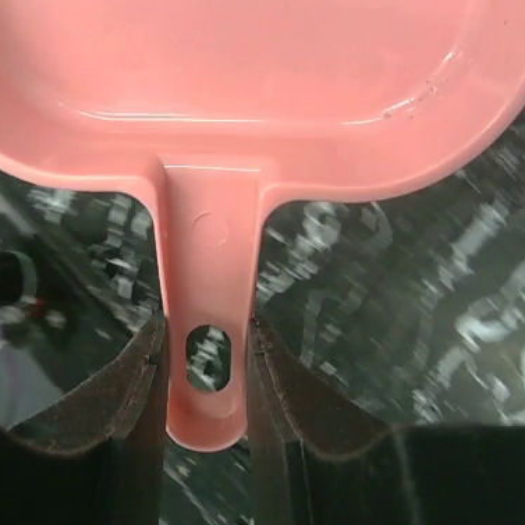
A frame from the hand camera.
[request] Would the handle make it through a 1 centimeter-wide passage? Answer yes or no.
[reply] No.
[request] Length of the straight line joining the handle seen at (209,215) and the pink dustpan seen at (222,71)? [centimetres] Number only.
[reply] 3.8
